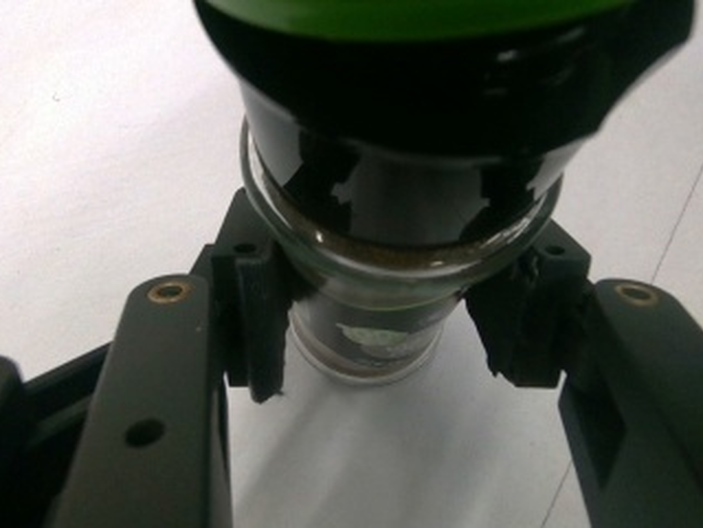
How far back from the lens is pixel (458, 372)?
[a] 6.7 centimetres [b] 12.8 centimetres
[b] 12.8 centimetres

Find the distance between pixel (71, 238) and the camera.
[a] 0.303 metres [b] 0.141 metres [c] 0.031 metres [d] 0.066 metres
[b] 0.141 metres

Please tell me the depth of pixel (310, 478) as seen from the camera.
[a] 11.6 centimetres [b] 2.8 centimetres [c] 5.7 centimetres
[a] 11.6 centimetres

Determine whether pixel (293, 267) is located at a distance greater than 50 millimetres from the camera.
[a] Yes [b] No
[a] Yes

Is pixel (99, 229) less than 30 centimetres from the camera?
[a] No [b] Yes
[b] Yes

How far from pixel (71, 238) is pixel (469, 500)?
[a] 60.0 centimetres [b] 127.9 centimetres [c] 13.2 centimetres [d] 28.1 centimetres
[c] 13.2 centimetres

